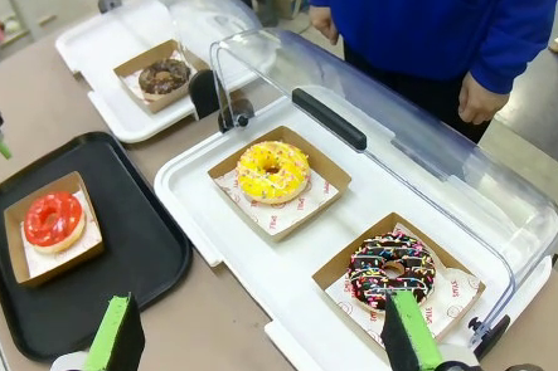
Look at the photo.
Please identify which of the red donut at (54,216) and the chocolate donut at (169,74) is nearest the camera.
The red donut

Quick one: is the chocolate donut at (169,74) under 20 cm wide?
Yep

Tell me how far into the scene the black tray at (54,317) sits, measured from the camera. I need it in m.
0.499 m

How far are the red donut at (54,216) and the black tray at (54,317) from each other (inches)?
5.4 in

